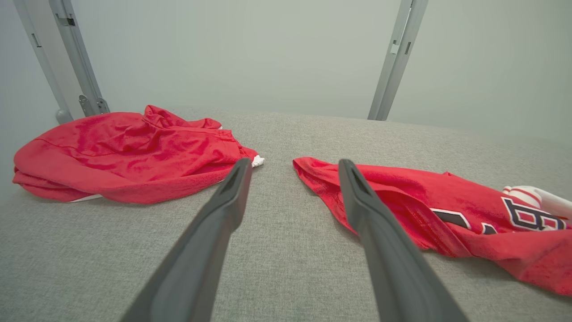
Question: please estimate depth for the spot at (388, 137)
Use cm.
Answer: 39.1cm.

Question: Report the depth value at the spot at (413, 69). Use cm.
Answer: 69.0cm.

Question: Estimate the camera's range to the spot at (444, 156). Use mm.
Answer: 347mm.

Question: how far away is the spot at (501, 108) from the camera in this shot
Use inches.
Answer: 29.0in.

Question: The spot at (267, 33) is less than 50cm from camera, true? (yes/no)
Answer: No.

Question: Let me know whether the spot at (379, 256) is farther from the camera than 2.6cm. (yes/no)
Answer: Yes.

